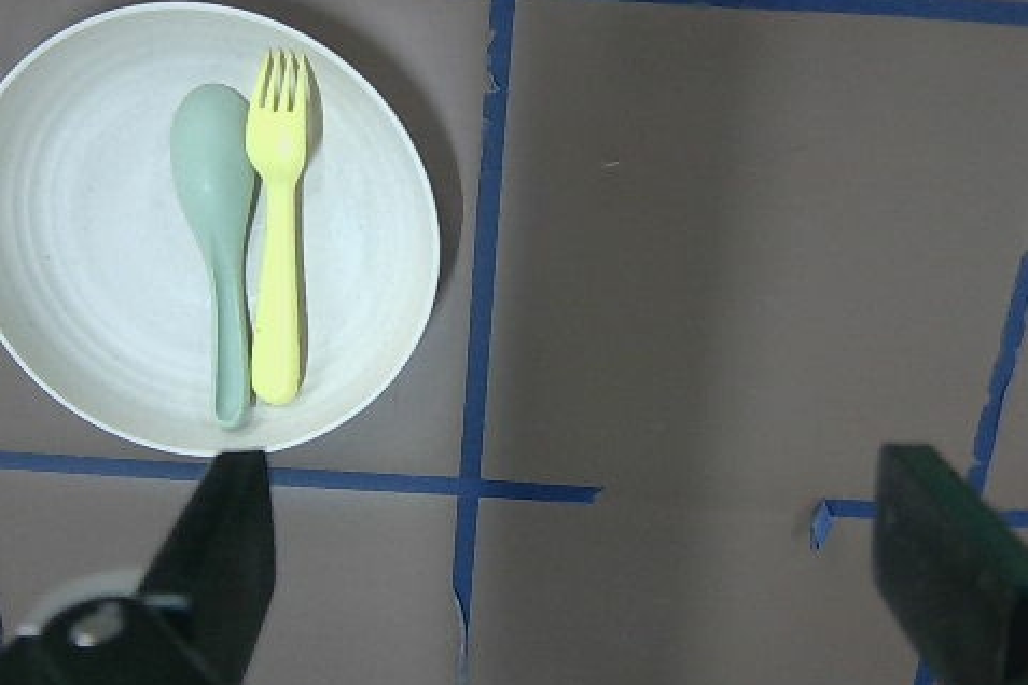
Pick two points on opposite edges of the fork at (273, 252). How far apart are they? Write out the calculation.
True size ≈ 15.2 cm
Opposite edges: (269, 401), (279, 50)
Apparent size = sqrt((279 - 269)^2 + (401 - 50)^2) = 351 px
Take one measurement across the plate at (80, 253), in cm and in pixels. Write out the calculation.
True size ≈ 19.5 cm
Opposite edges: (199, 3), (199, 455)
Apparent size = 455 - 3 = 452 px
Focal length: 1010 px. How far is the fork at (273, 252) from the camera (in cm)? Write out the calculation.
Distance = focal length * true size / apparent size = 1010 * 15.2 / 351 = 43.7 cm
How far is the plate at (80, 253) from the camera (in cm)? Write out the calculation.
Distance = focal length * true size / apparent size = 1010 * 19.5 / 452 = 43.6 cm
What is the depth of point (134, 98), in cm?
41.7
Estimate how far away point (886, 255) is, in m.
0.436
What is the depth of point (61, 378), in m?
0.434
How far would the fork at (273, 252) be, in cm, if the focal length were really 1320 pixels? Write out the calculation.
Distance = focal length * true size / apparent size = 1320 * 15.2 / 351 = 57.2 cm
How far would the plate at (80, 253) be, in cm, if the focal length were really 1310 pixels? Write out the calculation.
Distance = focal length * true size / apparent size = 1310 * 19.5 / 452 = 56.5 cm
